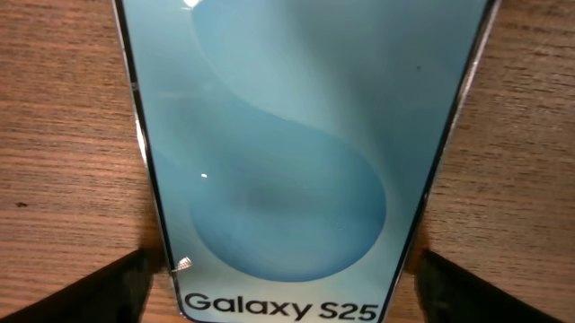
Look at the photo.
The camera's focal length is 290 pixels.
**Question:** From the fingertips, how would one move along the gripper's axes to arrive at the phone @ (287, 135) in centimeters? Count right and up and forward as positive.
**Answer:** (+0.1, +4.7, -0.3)

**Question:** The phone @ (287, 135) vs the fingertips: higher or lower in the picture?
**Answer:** higher

